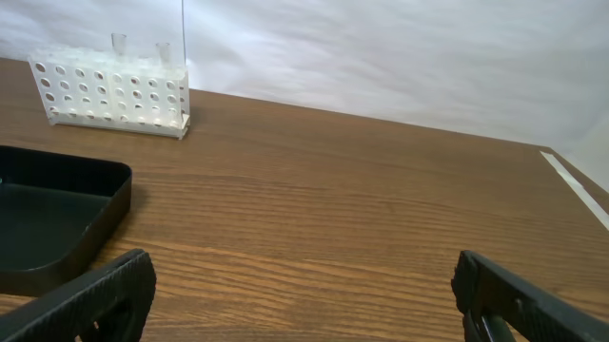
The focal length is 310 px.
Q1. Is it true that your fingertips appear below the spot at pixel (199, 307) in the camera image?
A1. No

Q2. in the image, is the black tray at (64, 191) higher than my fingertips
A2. Yes

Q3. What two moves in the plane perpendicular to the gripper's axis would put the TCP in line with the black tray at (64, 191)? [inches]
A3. Left 10.1 inches; down 3.9 inches

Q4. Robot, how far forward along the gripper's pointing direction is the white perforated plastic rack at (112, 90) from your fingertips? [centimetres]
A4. 34.1 centimetres

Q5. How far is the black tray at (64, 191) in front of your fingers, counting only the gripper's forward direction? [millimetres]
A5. 202 millimetres

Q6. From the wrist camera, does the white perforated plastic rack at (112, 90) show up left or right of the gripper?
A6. Left

